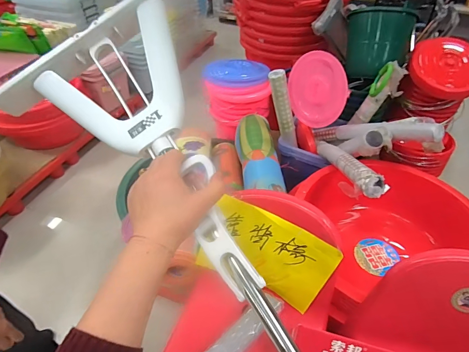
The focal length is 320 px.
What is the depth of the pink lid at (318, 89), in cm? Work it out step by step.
Endpoints: (318, 50), (318, 128)
Actual size ≈ 35.6 cm
Size in pixels = 128 − 50 = 78 px
Distance = focal length × actual size / size in pixels = 320 × 35.6 / 78 = 146.1 cm
